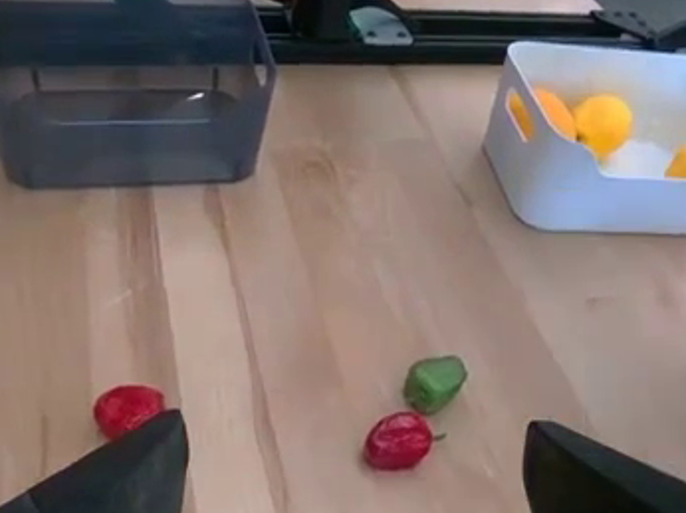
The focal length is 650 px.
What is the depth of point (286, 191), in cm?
47.8
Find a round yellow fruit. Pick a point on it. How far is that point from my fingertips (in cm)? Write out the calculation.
Where the fingertips would meet: pixel (363, 441), depth ~ 10.9 cm
Round yellow fruit: pixel (601, 115), depth ~ 50.4 cm
Forward = object depth - fingertip depth = 50.4 - 10.9 = 39.5 cm
Right of the fingertips ~ 22.6 cm
Down from the fingertips ~ -18.8 cm
Straight-line distance = sqrt(forward**2 + right**2 + down**2) = sqrt(39.5**2 + 22.6**2 + (-18.8)**2) = 49.2 cm
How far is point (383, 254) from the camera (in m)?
0.447
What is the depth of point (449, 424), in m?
0.365
